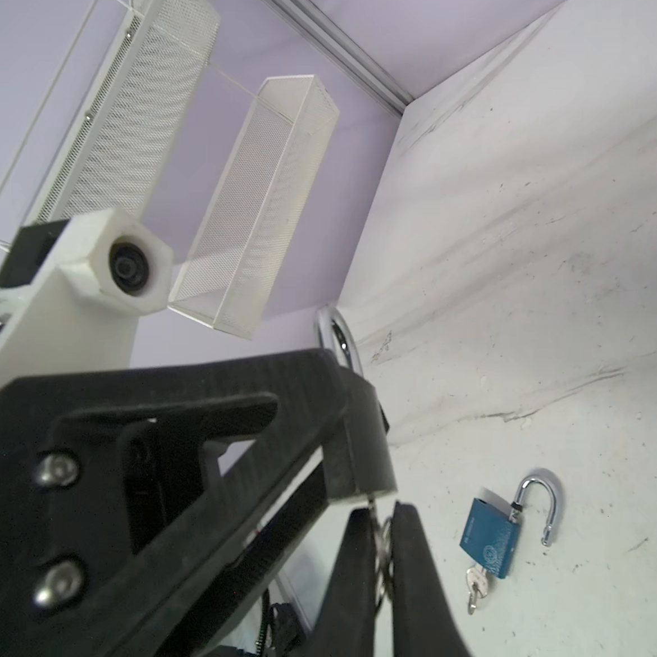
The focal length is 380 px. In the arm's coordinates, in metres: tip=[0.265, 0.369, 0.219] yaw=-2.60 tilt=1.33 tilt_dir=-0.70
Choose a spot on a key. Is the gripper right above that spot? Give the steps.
Key: pixel (378, 538)
Going straight down, the gripper lands at: (375, 525)
Offset right in the image ≈ 0.009 m
Offset up in the image ≈ -0.005 m
Image right, in the arm's axes = (cos(yaw), sin(yaw)) = (cos(-2.60), sin(-2.60)) = (-0.857, -0.516)
Image up, in the arm's axes = (-sin(yaw), cos(yaw)) = (0.516, -0.857)
Move = offset right × image right + offset up × image up = 0.009 × (-0.857, -0.516) + (-0.005) × (0.516, -0.857) = (-0.010, 0.000) m
Target = tip + move = (0.265, 0.369) + (-0.010, 0.000) = (0.255, 0.369) m
Distance to move = √((-0.010)² + 0.000²) = 0.010 m
Lined up (within 0.02 m)? 0.010 < 0.02, so yes
